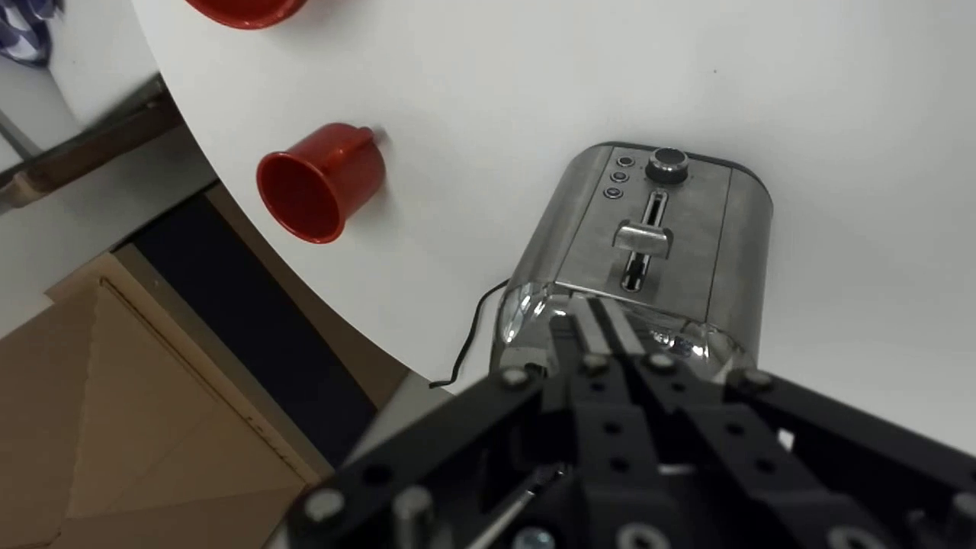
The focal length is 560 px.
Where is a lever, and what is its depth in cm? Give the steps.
Location: (643, 240)
Opposite edges: (616, 232), (671, 244)
Apparent span = √((671 − 616)² + (244 − 232)²) = 56 px
Physical span ≈ 3.0 cm
Depth = focal length × physical span ÷ apparent span = 560 × 3.0 ÷ 56 = 30.0 cm
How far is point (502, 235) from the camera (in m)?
0.538
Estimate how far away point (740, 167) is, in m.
0.389
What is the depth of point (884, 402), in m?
0.473
